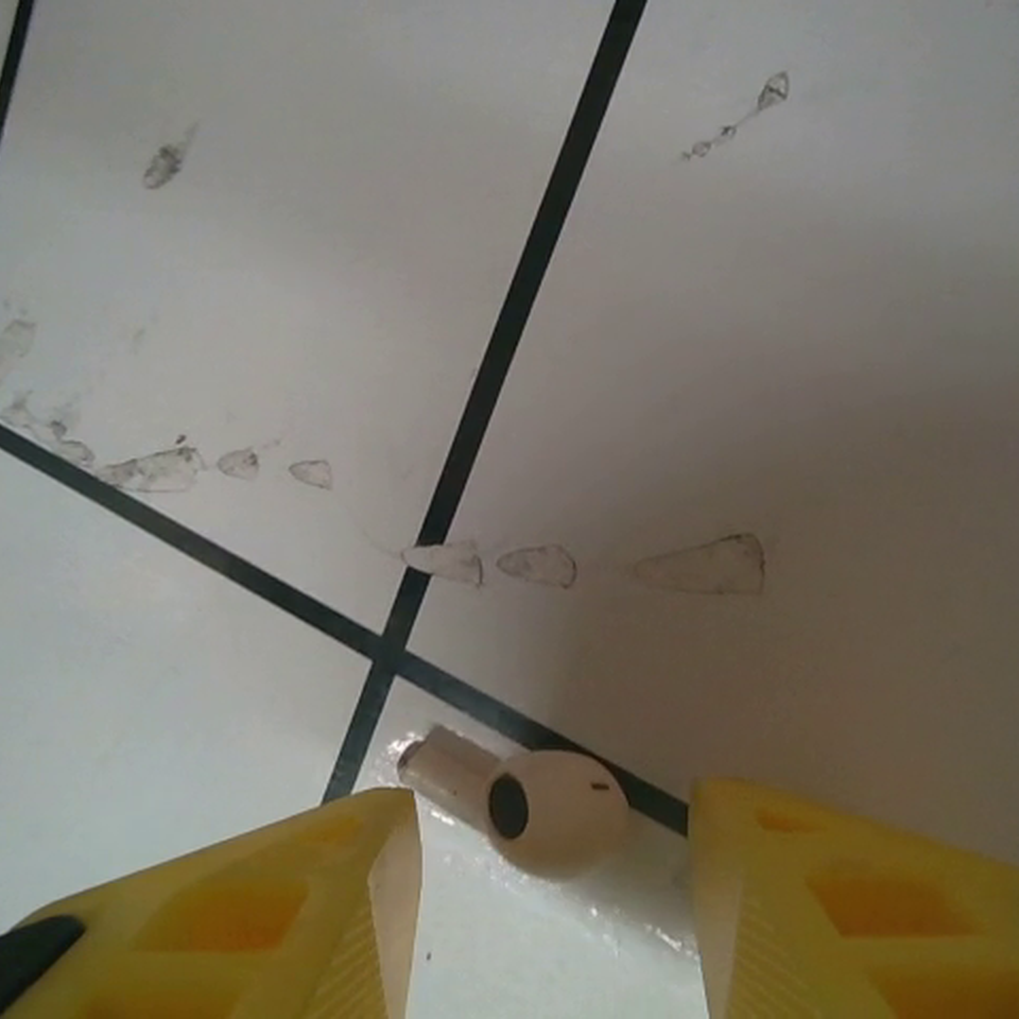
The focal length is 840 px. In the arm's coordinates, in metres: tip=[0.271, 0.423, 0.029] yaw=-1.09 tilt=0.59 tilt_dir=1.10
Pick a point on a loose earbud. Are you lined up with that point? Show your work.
Loose earbud: at (555, 807)
Spot straight below the gripper: (550, 827)
Error right in the picture ≈ 0.001 m
Error up in the picture ≈ 0.002 m
Picture right, in the arm's axes = (cos(yaw), sin(yaw)) = (cos(-1.09), sin(-1.09)) = (0.462, -0.887)
Picture up, in the arm's axes = (-sin(yaw), cos(yaw)) = (0.887, 0.462)
Move = error right × picture right + error up × picture up = 0.001 × (0.462, -0.887) + 0.002 × (0.887, 0.462) = (0.002, 0.000) m
Goal = tip + move = (0.271, 0.423) + (0.002, 0.000) = (0.273, 0.423) m
Length of the move = √(0.002² + 0.000²) = 0.002 m
Lined up (within 0.02 m)? 0.002 < 0.02, so yes
